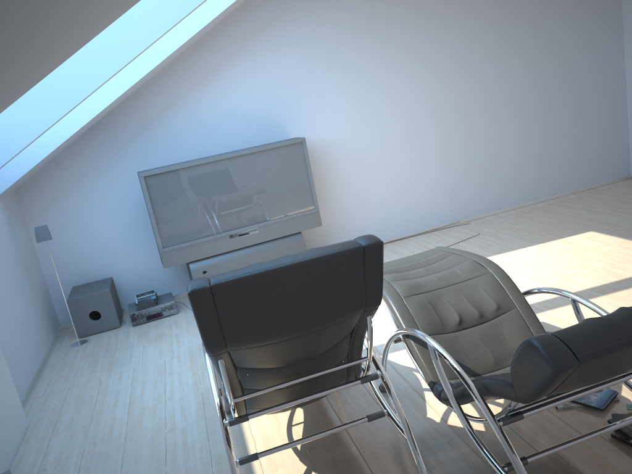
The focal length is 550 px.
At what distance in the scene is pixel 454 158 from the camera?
6.57 meters

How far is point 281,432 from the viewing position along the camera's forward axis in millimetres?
3148

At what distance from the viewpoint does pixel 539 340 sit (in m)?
1.69

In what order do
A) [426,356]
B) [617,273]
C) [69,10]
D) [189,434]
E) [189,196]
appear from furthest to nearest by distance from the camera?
[189,196]
[617,273]
[189,434]
[426,356]
[69,10]

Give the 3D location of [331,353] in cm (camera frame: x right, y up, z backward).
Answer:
(7, -52, -245)

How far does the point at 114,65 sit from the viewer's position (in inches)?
139

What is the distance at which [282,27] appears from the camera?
5.76 meters

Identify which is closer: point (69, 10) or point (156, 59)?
point (69, 10)

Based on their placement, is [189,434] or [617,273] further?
[617,273]

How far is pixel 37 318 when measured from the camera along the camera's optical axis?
5.02m

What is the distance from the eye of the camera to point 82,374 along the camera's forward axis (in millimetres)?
4502

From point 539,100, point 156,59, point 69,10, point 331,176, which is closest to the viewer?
point 69,10

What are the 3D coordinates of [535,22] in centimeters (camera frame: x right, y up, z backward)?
(261, 255, -652)

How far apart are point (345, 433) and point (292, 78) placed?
401 centimetres

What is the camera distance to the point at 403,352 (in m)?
3.80

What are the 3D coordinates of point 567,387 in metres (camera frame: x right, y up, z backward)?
(0.83, -0.50, -1.80)

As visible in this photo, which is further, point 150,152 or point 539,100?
point 539,100

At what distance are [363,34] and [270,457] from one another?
4.64 metres

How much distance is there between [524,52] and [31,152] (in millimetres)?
5480

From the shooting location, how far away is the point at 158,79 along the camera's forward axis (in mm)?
5535

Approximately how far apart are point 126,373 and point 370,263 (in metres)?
3.01

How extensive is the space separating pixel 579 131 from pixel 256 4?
4.32 m

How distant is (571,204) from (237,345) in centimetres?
571
